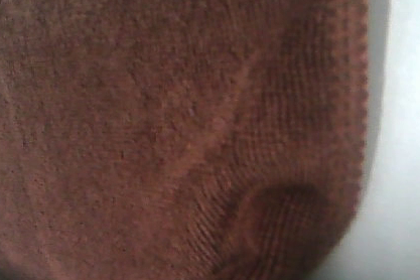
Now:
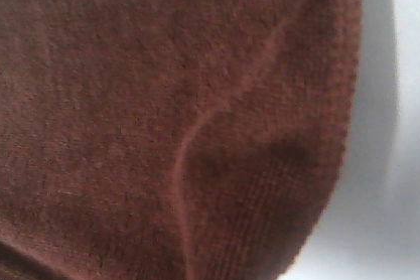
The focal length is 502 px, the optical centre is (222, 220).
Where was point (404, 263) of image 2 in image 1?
out of view
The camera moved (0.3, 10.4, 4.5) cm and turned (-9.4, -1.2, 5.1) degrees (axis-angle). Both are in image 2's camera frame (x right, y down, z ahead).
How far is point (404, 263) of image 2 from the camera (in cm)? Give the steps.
Match in image 1: out of view, so can't triangulate
Depth by eye ≈ 11.3 cm
